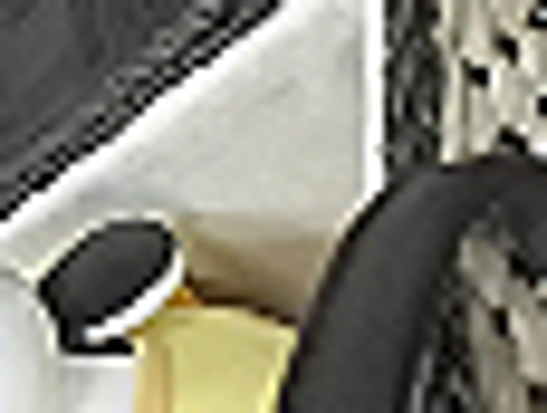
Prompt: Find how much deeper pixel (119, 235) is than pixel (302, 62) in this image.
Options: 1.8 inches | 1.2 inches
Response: 1.8 inches

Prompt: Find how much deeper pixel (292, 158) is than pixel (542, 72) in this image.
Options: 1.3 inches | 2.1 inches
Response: 2.1 inches

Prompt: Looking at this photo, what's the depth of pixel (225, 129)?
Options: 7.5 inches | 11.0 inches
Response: 11.0 inches

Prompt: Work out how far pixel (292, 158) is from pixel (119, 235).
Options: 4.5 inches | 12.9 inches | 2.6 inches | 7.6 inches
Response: 2.6 inches

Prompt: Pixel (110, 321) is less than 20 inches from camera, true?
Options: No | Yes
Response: Yes

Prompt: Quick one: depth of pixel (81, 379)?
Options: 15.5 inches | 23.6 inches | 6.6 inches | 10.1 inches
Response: 10.1 inches

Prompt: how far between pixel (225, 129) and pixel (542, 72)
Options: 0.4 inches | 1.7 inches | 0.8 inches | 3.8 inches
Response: 3.8 inches

